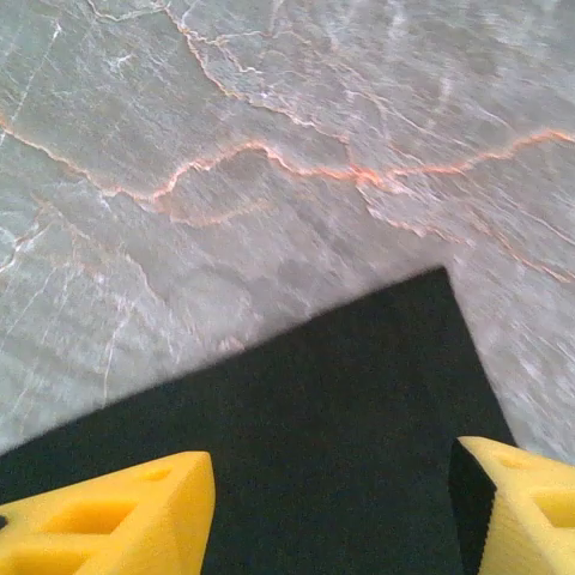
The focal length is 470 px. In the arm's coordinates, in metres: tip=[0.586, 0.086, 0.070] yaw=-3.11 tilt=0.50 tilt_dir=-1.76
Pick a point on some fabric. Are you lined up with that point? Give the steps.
Fabric: at (328, 425)
Where the gripper would land: (313, 407)
Gap right in the picture: about 0.005 m
Gap up in the picture: about -0.006 m
Picture right, in the arm's axes = (cos(yaw), sin(yaw)) = (cos(-3.11), sin(-3.11)) = (-1.000, -0.032)
Picture up, in the arm's axes = (-sin(yaw), cos(yaw)) = (0.032, -1.000)
Move = gap right * picture right + gap up * picture up = 0.005 * (-1.000, -0.032) + (-0.006) * (0.032, -1.000) = (-0.005, 0.006) m
New position = tip + move = (0.586, 0.086) + (-0.005, 0.006) = (0.581, 0.092) m
Distance to move = sqrt((-0.005)^2 + 0.006^2) = 0.008 m
Lined up (within 0.02 m)? 0.008 < 0.02, so yes
